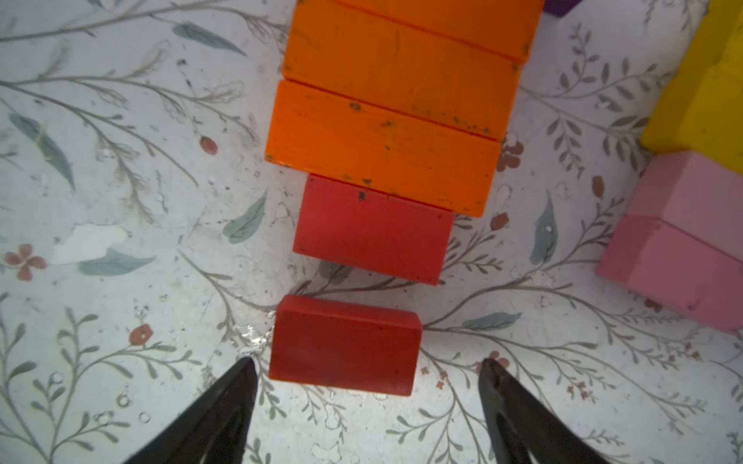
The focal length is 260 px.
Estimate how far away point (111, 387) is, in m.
0.118
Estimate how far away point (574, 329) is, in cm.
12.8
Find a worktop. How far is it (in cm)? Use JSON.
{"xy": [120, 201], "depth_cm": 11.1}
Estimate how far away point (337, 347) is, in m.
0.107
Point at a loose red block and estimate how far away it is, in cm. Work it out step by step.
Position in the image: (345, 345)
Edge pixels: (273, 336), (418, 354)
Apparent span = √((418 - 273)² + (354 - 336)²) = 146 px
Actual span ≈ 6.0 cm
Distance from the camera = focal length · actual span / apparent span = 260 · 6.0 / 146 = 10.7 cm
